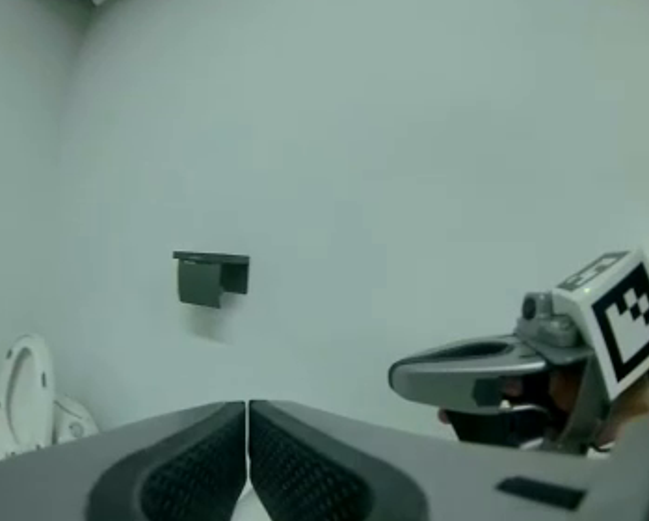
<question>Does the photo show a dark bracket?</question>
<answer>yes</answer>
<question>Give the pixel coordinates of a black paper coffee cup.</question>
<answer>not in frame</answer>
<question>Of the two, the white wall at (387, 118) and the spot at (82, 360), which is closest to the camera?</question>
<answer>the white wall at (387, 118)</answer>
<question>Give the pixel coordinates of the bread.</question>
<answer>not visible</answer>
